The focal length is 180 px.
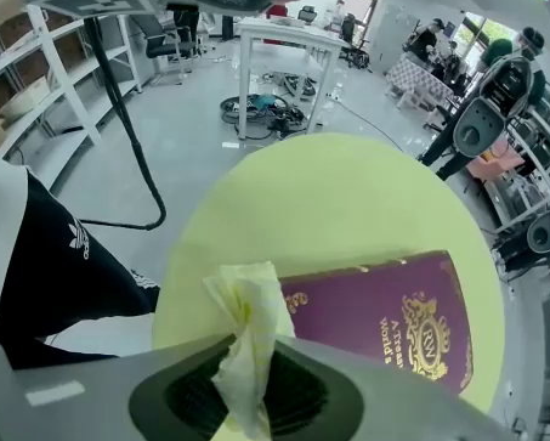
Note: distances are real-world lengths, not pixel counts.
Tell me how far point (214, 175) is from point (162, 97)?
1360mm

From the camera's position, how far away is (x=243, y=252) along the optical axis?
0.18 meters

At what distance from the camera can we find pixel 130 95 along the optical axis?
1.56 metres

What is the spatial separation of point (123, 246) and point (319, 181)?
1081 mm

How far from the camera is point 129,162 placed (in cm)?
108.4

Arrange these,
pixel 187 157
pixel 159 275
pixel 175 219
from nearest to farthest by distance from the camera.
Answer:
1. pixel 159 275
2. pixel 175 219
3. pixel 187 157

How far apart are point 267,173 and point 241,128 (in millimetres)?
1230

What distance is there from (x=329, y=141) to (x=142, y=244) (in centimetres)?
101.1

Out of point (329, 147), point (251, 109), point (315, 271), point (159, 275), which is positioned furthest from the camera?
point (251, 109)

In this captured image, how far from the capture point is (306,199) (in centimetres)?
22.6

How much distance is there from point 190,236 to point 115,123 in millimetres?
2033

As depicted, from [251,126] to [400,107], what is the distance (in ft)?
8.52

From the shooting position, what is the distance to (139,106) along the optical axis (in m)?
1.45

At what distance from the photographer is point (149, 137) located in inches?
48.52

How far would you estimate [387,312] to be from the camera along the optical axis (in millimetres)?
128

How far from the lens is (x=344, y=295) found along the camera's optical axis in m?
0.13

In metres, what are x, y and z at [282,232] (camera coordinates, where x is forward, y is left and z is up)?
(0.198, -0.008, -0.013)

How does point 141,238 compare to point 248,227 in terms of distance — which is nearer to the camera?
point 248,227

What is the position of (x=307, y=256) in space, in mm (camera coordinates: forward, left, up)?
(190, -35, -38)

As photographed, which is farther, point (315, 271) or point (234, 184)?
point (234, 184)

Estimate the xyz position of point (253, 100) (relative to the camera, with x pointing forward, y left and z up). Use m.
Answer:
(1.440, 0.164, 1.034)

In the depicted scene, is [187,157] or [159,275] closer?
[159,275]

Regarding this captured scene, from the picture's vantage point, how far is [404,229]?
0.780 feet
